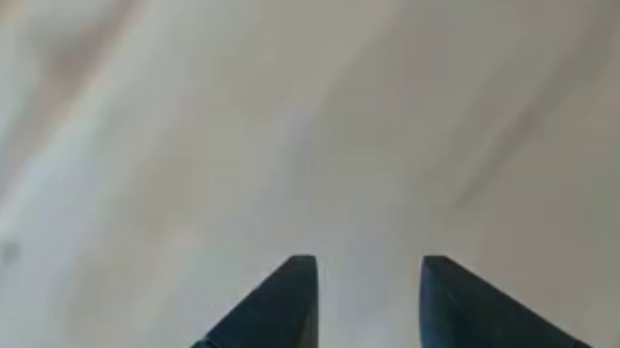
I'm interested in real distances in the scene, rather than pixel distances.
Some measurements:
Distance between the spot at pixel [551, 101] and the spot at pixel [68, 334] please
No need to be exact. about 22 cm
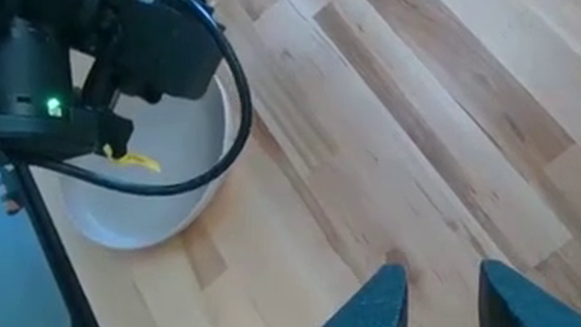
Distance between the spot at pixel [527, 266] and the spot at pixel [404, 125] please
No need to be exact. about 14 cm
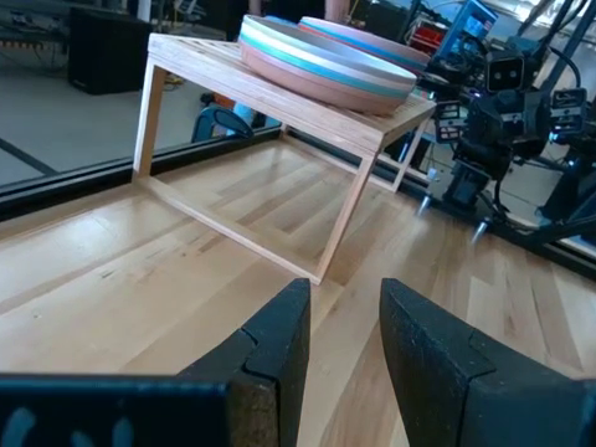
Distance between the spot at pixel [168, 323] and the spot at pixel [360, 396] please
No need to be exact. about 16 cm
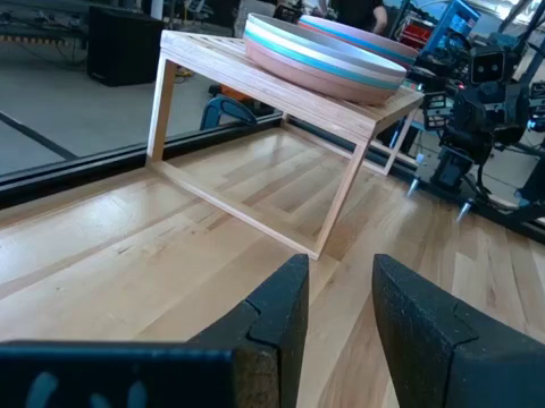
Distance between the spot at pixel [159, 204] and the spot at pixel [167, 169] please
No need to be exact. about 8 cm
